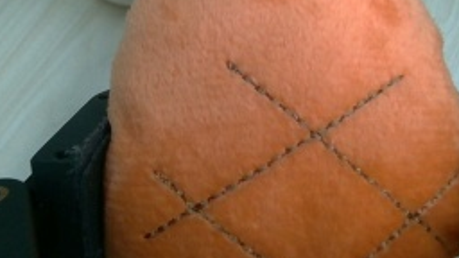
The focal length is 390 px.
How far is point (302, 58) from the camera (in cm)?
6.5
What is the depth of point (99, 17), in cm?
22.8
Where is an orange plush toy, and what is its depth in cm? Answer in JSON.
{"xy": [289, 187], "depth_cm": 6.5}
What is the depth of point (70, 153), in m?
0.07
